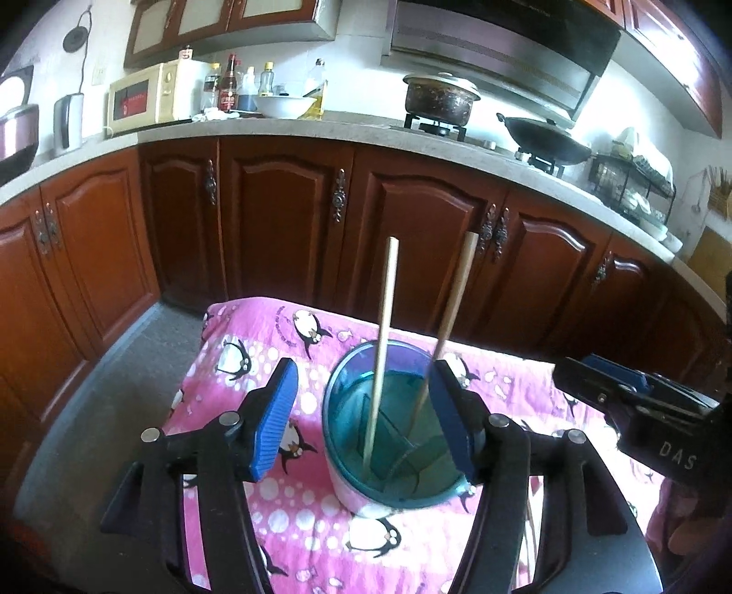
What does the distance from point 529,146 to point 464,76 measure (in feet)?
1.40

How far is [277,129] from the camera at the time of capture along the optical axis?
592 millimetres

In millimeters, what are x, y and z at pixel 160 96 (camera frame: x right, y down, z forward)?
(-800, -805, 677)

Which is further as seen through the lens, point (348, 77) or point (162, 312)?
point (162, 312)

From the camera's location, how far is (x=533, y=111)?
836 mm

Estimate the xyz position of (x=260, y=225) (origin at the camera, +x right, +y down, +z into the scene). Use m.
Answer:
(-0.298, -0.216, 0.772)

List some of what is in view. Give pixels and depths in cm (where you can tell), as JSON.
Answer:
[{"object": "microwave", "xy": [147, 98]}, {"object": "pot", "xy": [439, 98], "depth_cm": 63.5}, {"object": "teal see-through utensil holder", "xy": [389, 439]}, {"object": "pink penguin cloth", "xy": [284, 507], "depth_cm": 19.9}, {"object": "grey counter", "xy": [320, 126], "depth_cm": 57.8}, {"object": "wok", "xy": [545, 137], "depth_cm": 64.5}]

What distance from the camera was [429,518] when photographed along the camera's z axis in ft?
0.68

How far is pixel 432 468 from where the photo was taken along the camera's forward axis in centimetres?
18.3

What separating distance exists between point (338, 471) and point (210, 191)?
0.84 metres

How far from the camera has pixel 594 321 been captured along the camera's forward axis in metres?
0.75

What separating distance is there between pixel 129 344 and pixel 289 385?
1.19 m

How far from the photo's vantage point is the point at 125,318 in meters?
0.82

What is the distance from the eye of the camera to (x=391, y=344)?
0.689 feet

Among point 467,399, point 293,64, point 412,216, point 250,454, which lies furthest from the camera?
point 293,64

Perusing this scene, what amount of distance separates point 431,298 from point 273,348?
1.932ft

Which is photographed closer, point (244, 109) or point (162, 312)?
point (244, 109)

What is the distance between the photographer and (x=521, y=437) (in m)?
0.07
